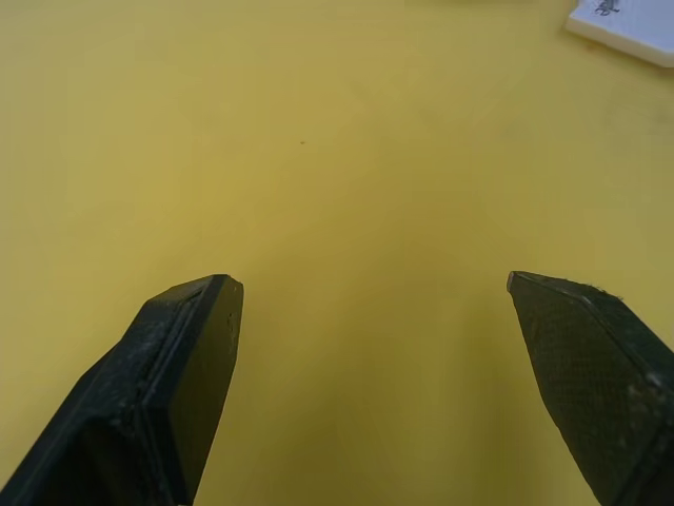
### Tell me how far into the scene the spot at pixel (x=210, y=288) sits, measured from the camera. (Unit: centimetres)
about 8 centimetres

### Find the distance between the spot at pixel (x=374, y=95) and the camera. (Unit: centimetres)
about 17 centimetres

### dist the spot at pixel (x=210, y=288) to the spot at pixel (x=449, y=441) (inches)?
about 2 inches

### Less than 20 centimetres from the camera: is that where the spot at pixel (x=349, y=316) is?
yes

